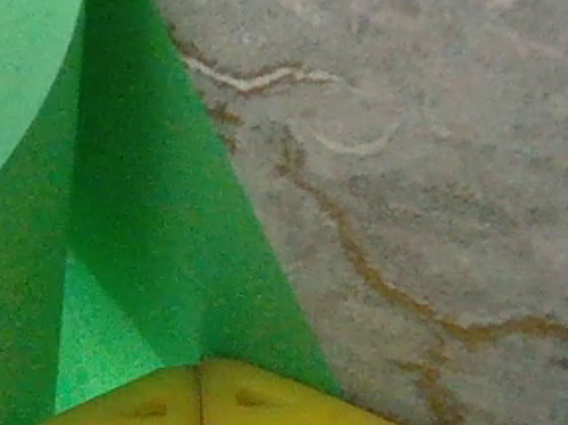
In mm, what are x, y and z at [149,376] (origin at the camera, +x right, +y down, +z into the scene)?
(-15, 18, 88)

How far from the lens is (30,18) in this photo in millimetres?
80

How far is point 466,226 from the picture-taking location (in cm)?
6.5

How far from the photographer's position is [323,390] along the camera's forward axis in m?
0.085

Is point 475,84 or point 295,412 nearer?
point 475,84

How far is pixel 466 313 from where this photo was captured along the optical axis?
0.227 ft

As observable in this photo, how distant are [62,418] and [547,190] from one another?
0.050m

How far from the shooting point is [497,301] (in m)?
0.067

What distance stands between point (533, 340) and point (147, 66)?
0.043 metres

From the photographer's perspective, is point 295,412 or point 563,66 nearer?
point 563,66

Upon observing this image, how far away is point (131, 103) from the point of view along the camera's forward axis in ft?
0.266

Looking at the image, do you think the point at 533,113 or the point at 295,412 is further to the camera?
the point at 295,412

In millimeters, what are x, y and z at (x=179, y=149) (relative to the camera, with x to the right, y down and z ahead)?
(-11, -7, 80)

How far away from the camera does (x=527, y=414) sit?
0.070 meters

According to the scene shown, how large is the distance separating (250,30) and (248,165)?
0.014 meters

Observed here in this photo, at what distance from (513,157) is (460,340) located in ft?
0.062

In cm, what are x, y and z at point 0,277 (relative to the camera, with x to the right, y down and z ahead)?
(-2.7, 0.6, 7.3)

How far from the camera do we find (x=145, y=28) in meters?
0.075

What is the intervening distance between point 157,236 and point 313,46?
0.108ft

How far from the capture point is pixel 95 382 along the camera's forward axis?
0.368ft
